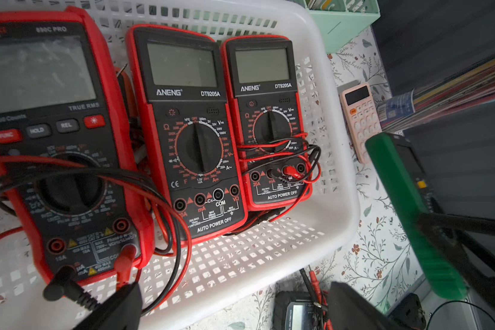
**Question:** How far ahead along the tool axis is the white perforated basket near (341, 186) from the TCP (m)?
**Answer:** About 0.15m

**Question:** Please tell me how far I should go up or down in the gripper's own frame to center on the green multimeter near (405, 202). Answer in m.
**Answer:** 0.03m down

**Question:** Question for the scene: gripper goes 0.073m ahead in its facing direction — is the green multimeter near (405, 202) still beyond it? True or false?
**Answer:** True

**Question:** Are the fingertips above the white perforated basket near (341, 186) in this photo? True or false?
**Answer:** False

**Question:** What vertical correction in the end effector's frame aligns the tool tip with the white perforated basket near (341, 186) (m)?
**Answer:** 0.03m down

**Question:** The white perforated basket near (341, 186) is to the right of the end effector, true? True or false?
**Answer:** True

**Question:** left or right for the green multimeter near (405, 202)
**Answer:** Right

